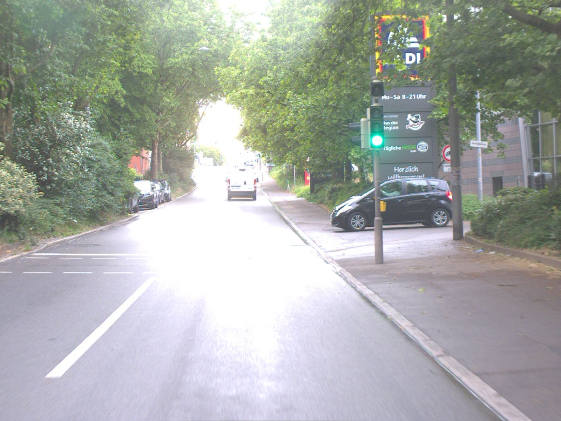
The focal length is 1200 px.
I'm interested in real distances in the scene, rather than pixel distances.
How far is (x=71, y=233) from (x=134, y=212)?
1921 cm

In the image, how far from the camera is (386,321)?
13995 millimetres

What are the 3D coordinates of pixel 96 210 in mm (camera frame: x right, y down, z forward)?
(-5767, 5, 37678)

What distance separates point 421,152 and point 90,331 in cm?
3224

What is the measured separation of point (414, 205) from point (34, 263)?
16.2m

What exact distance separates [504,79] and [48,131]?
49.8 ft

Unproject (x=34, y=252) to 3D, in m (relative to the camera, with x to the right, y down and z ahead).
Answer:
(-5.37, 0.91, 26.18)

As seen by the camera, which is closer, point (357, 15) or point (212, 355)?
point (212, 355)

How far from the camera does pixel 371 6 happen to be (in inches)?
1076

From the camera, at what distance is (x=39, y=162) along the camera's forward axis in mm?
34224

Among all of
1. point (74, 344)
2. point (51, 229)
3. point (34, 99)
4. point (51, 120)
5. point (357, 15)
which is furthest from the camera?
point (51, 120)

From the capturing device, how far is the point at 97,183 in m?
37.3

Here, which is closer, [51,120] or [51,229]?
[51,229]

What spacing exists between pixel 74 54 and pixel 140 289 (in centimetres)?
2497

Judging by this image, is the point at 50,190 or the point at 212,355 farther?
the point at 50,190

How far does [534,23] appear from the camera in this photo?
25.6 m

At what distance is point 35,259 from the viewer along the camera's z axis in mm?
24211

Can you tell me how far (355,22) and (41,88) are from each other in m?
11.3

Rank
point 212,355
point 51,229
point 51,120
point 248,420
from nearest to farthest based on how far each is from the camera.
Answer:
point 248,420 → point 212,355 → point 51,229 → point 51,120

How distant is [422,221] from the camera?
36.7 meters

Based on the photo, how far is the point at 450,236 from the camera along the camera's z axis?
3051 centimetres

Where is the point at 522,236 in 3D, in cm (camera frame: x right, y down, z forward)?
(476, 50, 2376)

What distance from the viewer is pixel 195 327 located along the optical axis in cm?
1324
